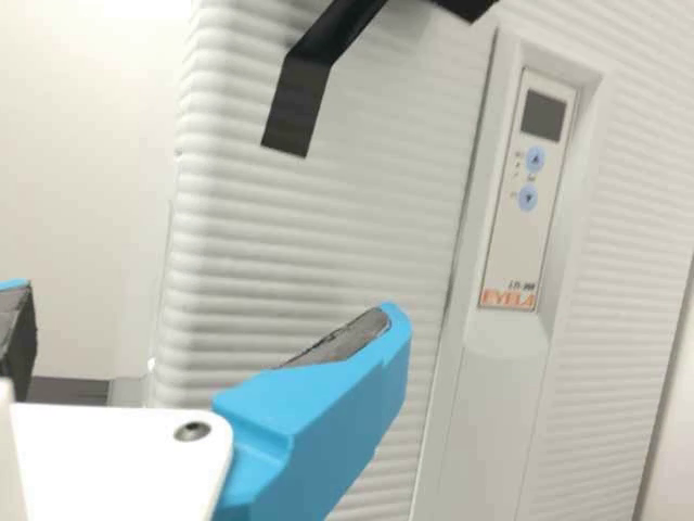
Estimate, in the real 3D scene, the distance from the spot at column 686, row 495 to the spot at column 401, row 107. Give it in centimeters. About 32.1 cm apart.
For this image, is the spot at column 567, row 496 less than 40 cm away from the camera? Yes.
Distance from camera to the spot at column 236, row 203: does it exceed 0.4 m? No.
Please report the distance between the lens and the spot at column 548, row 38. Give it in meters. Approximately 0.239 m.
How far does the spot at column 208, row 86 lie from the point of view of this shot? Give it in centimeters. Roughly 17.8 cm.
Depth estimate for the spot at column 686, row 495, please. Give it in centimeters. That's 32.4 cm.
